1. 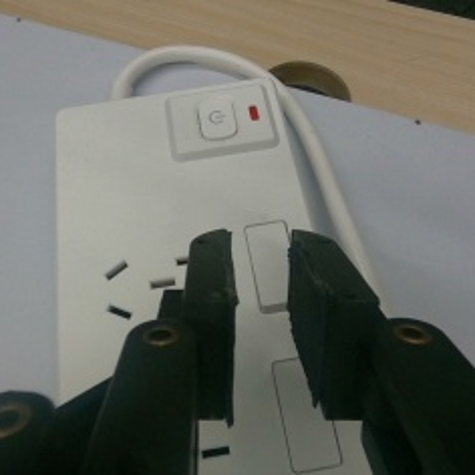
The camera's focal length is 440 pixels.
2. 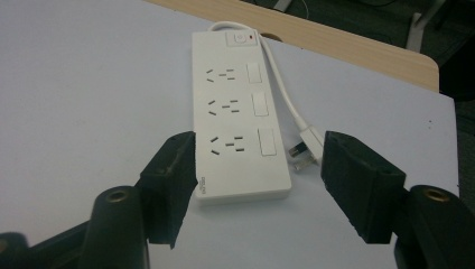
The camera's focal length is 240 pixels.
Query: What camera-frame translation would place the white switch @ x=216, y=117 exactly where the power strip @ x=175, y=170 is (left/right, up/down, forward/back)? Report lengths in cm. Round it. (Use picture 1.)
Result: left: 1 cm, down: 2 cm and back: 1 cm
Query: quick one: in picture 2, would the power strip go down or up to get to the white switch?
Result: up
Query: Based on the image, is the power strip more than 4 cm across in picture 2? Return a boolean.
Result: true
